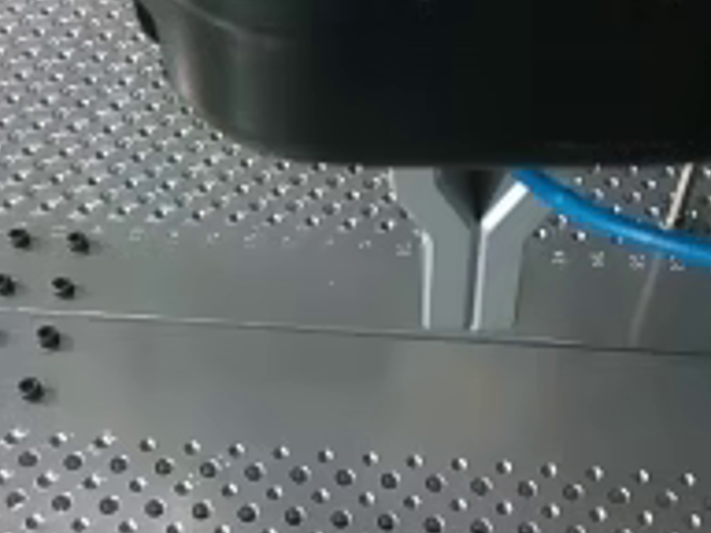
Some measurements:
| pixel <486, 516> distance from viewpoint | 48.2 centimetres |
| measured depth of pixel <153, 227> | 58.8 centimetres |
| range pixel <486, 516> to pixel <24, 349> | 23.1 centimetres |
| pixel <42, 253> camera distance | 57.6 centimetres |
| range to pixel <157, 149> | 62.6 centimetres |
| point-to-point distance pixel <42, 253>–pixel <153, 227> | 5.7 centimetres |
